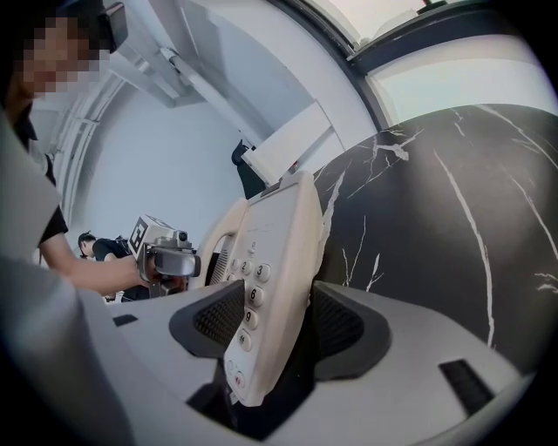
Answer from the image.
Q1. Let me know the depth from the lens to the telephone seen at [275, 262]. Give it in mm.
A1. 95 mm

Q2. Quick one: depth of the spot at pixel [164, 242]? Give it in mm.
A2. 172 mm

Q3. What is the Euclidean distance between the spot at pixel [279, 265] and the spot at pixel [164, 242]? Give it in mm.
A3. 204 mm

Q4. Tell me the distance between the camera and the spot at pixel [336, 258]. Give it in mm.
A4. 120 mm

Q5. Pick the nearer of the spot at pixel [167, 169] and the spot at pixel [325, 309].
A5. the spot at pixel [325, 309]

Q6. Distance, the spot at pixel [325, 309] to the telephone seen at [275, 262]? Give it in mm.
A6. 47 mm

